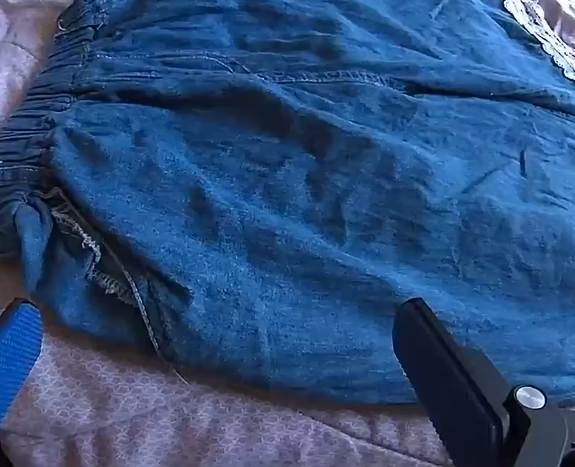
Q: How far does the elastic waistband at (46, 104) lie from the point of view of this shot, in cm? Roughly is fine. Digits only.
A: 20
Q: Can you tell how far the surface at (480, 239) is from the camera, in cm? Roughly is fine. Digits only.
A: 21
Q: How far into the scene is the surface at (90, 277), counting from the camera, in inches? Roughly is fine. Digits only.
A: 6
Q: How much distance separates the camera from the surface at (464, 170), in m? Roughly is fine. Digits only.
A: 0.23
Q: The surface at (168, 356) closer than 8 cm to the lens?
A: no
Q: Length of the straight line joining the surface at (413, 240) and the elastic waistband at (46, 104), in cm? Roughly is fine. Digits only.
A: 20
